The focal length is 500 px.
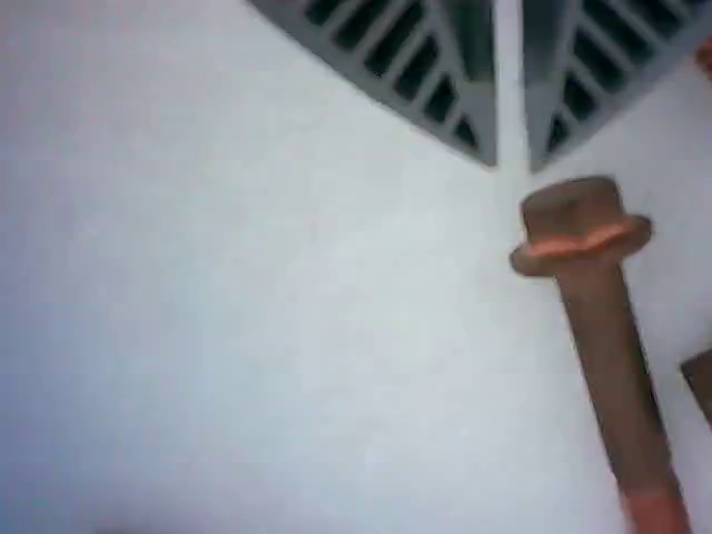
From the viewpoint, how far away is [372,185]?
16.6 cm

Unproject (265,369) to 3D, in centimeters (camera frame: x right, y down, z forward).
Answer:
(-2.8, 3.1, 15.4)

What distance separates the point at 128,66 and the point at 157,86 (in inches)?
0.49

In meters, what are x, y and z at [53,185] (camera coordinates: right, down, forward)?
(-0.096, -0.026, 0.161)

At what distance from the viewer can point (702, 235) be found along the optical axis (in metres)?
0.17

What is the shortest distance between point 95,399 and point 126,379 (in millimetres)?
10

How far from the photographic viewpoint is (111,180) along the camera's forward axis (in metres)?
0.16

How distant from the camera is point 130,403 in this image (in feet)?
0.49

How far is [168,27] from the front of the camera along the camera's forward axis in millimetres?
174

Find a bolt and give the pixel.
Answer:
(602, 324)

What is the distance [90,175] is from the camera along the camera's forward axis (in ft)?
0.53

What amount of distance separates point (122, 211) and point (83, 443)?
0.07 metres

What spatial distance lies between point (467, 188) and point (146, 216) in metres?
0.10

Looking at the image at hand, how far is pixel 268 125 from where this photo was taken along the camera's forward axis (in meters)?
0.17

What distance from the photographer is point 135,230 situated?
16.0 centimetres
